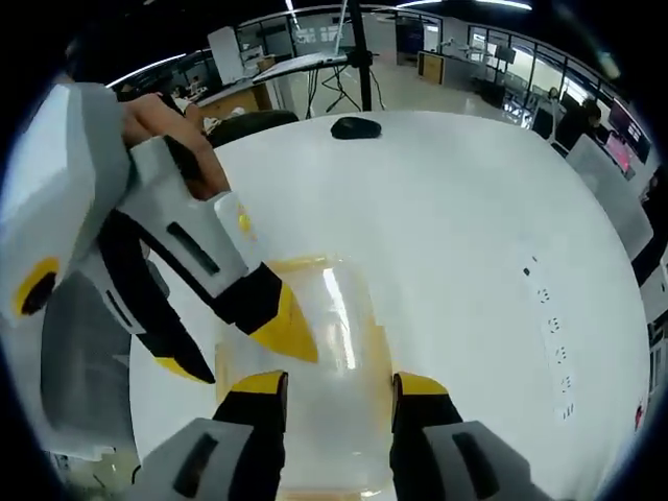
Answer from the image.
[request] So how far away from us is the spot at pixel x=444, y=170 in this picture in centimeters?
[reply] 31.6 centimeters
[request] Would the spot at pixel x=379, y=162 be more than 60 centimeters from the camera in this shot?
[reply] No
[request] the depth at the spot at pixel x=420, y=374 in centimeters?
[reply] 17.8 centimeters
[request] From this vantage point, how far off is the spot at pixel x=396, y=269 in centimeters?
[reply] 23.5 centimeters
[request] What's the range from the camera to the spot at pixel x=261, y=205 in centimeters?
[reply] 31.2 centimeters
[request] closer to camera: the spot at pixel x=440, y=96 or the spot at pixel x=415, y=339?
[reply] The spot at pixel x=415, y=339
